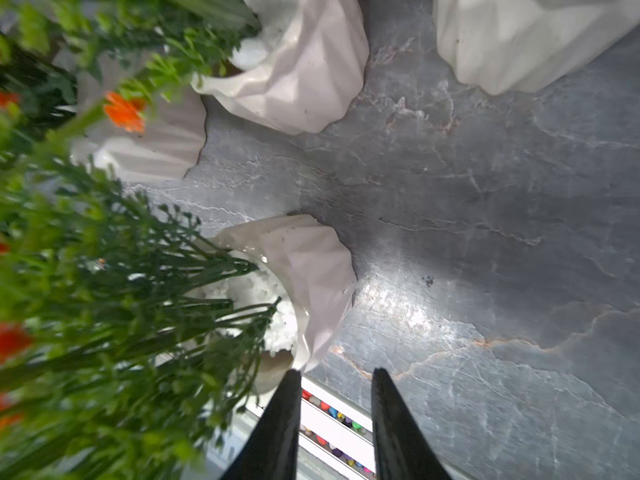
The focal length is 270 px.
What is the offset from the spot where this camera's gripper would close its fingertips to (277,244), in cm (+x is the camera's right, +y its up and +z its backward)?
(-2.7, 4.7, -4.4)

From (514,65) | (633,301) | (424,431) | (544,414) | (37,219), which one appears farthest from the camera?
(424,431)

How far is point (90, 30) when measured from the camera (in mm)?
73

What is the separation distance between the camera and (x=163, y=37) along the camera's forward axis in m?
0.08

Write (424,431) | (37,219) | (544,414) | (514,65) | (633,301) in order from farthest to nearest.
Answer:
1. (424,431)
2. (544,414)
3. (633,301)
4. (514,65)
5. (37,219)

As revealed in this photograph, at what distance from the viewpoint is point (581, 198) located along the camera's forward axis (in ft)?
0.45

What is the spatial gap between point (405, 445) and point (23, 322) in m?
0.10

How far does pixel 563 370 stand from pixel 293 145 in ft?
0.71

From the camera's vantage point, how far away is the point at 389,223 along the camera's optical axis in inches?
6.97

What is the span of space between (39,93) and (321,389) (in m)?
0.23

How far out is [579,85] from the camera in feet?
0.43

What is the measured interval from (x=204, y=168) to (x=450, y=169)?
0.611 ft

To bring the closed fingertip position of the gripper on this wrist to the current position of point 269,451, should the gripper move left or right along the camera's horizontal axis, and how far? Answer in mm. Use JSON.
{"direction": "left", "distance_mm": 17}

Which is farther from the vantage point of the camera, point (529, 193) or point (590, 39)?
point (529, 193)

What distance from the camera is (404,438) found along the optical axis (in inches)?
2.56

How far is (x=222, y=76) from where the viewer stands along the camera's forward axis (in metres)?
0.12

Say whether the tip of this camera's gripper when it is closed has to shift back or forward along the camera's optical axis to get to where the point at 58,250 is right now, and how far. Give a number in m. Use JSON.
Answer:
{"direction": "back", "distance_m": 0.019}

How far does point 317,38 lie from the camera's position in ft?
0.37

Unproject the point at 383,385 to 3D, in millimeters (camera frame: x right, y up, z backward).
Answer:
(20, -43, -86)

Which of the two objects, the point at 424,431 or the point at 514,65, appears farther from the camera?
the point at 424,431

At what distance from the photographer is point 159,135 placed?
0.612 feet

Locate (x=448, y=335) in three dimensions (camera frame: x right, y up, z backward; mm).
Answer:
(85, -58, -174)

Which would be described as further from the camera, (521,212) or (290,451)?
(521,212)

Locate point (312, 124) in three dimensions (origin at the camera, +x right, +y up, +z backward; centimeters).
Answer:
(-0.4, 6.7, -16.5)

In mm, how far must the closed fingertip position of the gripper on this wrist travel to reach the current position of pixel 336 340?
110

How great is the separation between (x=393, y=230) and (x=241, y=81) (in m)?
0.12

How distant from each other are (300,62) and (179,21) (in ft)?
0.17
